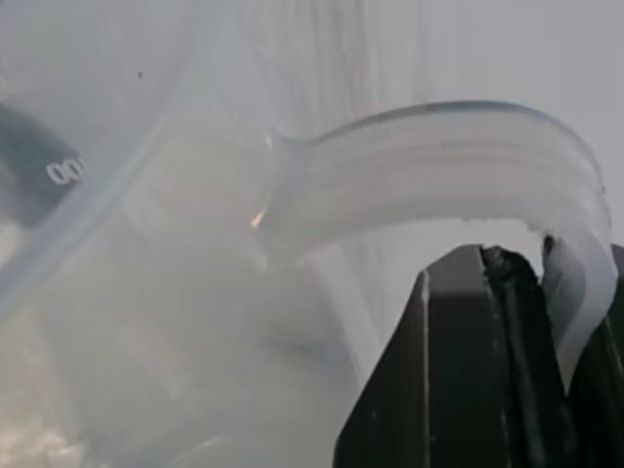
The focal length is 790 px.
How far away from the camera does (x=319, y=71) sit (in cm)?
61.1

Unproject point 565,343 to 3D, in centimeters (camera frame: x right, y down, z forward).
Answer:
(2.3, 1.0, 6.8)

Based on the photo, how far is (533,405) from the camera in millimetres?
64

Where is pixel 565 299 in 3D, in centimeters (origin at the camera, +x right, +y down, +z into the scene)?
(2.3, 0.6, 6.9)

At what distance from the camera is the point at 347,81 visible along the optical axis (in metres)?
0.608

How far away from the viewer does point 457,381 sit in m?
0.064

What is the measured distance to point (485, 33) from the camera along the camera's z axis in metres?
0.532

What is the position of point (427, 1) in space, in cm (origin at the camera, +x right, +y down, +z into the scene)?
(8.0, -16.0, 54.6)

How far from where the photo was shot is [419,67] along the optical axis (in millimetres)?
561

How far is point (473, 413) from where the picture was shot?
2.45 inches

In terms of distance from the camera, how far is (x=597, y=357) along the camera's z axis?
0.064 meters

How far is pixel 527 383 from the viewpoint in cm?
6.6
